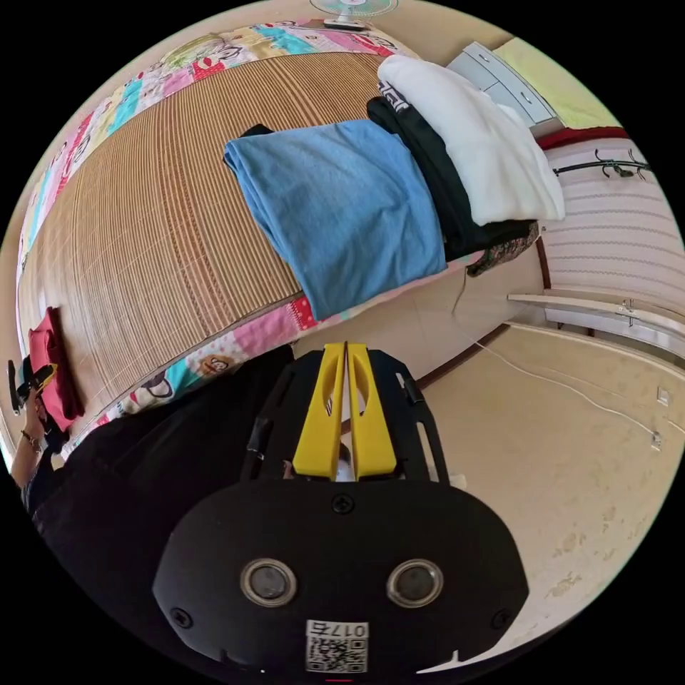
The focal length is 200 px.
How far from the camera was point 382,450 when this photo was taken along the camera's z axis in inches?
2.53

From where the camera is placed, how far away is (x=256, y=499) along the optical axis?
0.045 metres

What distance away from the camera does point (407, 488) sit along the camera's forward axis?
0.157 ft
